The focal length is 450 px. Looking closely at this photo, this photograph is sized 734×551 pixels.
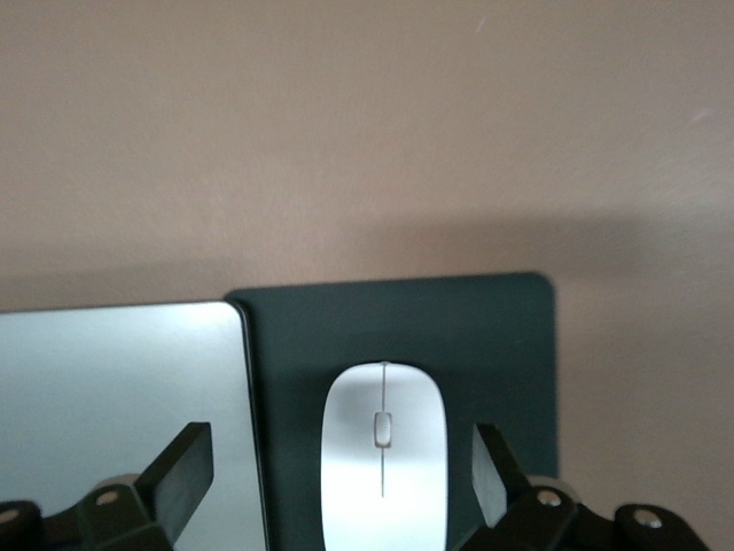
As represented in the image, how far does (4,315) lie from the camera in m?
0.224

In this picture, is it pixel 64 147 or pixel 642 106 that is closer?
pixel 642 106

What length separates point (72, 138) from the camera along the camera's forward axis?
0.727 ft

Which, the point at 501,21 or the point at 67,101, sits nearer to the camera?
the point at 501,21

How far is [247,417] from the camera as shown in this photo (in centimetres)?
21.6

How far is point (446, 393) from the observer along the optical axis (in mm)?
217

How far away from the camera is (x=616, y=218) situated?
7.99 inches

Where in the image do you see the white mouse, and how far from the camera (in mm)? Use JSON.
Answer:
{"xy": [383, 459], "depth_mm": 210}

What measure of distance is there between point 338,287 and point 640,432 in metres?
0.161

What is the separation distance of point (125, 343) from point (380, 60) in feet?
0.601

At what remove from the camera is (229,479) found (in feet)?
0.725

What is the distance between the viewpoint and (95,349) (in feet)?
0.720

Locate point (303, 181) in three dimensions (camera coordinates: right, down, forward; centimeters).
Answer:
(-3.2, -4.7, 21.4)

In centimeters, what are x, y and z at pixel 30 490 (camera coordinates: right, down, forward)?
(-17.8, 11.0, 23.1)

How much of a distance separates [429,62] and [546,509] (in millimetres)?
184

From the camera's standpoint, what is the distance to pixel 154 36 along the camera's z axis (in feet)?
0.698

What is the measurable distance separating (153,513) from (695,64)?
10.34 inches
